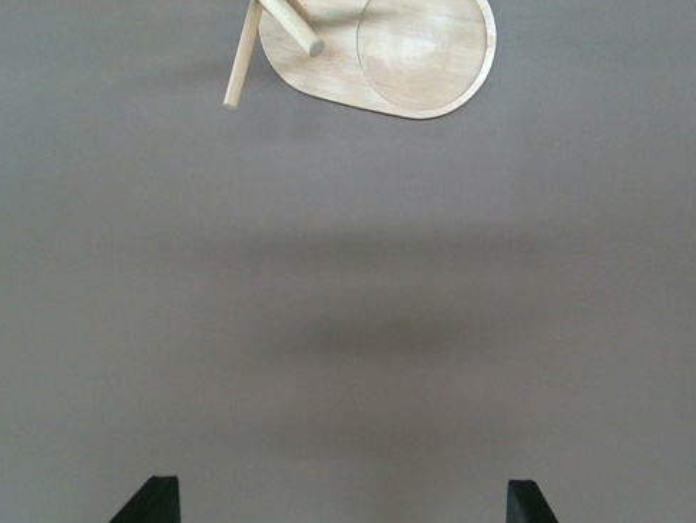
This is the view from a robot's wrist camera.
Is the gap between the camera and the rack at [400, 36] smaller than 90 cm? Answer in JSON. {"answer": true}
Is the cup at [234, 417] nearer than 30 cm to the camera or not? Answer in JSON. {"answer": null}
